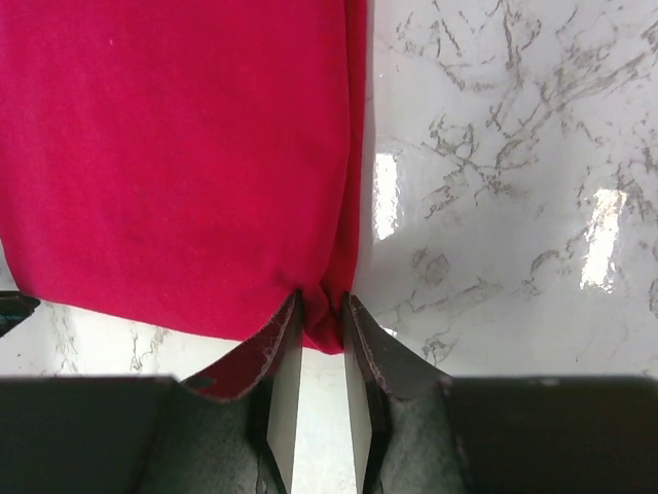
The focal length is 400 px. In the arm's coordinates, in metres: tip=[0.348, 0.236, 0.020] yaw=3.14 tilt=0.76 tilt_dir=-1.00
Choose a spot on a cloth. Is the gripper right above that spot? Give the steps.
Cloth: pixel (181, 136)
Going straight down, the gripper lands at: (321, 304)
Gap right in the picture ≈ -0.058 m
Gap up in the picture ≈ 0.061 m
Picture right, in the arm's axes = (cos(yaw), sin(yaw)) = (cos(3.14), sin(3.14)) = (-1.000, 0.002)
Picture up, in the arm's axes = (-sin(yaw), cos(yaw)) = (-0.002, -1.000)
Move = gap right × picture right + gap up × picture up = -0.058 × (-1.000, 0.002) + 0.061 × (-0.002, -1.000) = (0.058, -0.061) m
Goal = tip + move = (0.348, 0.236) + (0.058, -0.061) = (0.406, 0.175) m
Distance to move = √(0.058² + (-0.061)²) = 0.084 m
Lined up (within 0.02 m)? 0.084 ≥ 0.02, so no
